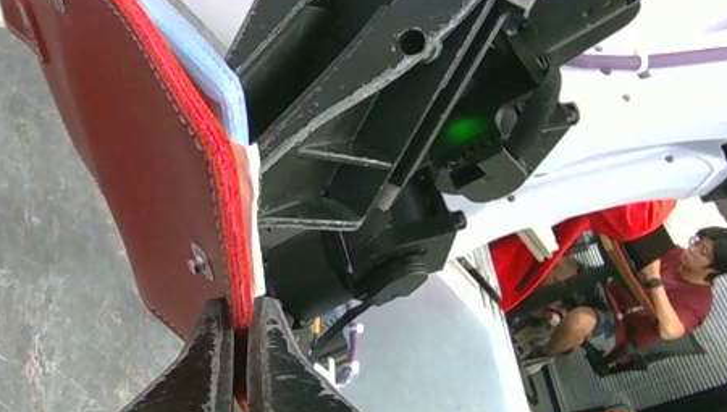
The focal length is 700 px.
From this vantage point, how far off is the spot at pixel <139, 21>? Answer in meters. Roughly is fine. Tell me briefly.
=> 0.12 m from the camera.
How far from the camera would you say the spot at pixel <435, 332> is? Answer in meters. Roughly is fine. Answer in a sentence.
=> The depth is 0.81 m.
Depth reading at the spot at pixel <572, 265>? Answer in meters. Roughly is fine. Tell me briefly.
=> Looks like 3.55 m.
Am I right that the spot at pixel <364, 378> is closer to the camera than the spot at pixel <617, 157>, or not?
=> no
Need the camera-distance difference: the spot at pixel <88, 222> minus the spot at pixel <238, 365>. Answer in meters. Roughly is fine. Tell me briefly.
=> Around 0.28 m, I think.
How much is the distance from the spot at pixel <139, 21> to the spot at pixel <572, 265>? Answer in meters. Roughly is fine. Tell me briefly.
=> About 3.60 m apart.
